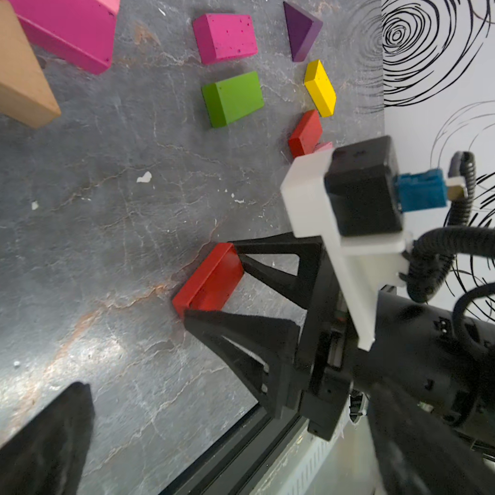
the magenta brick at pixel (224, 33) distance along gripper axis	0.204 metres
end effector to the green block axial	0.192 metres
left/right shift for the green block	right 0.004 metres
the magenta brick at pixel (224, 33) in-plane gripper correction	left 0.003 metres, up 0.094 metres
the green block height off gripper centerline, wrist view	up 0.053 metres
